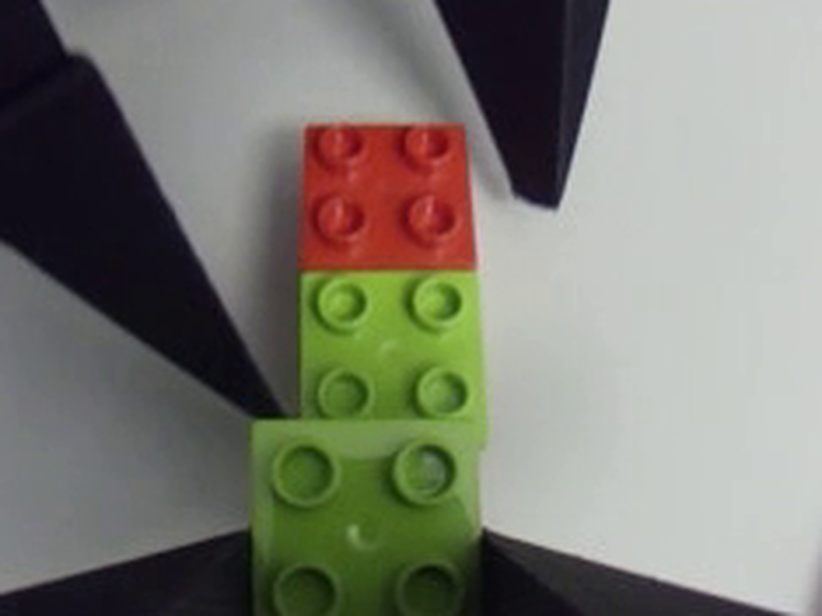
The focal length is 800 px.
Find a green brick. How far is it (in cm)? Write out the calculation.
Pixel: (365, 484)
Edges: (253, 531), (480, 531)
Size in pixels = 480 - 253 = 227 px
Physical size ≈ 3.0 cm
Depth = focal length * physical size / size in pixels = 800 * 3.0 / 227 = 10.6 cm
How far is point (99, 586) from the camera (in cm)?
7.3
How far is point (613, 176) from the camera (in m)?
0.181
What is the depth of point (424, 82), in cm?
18.9
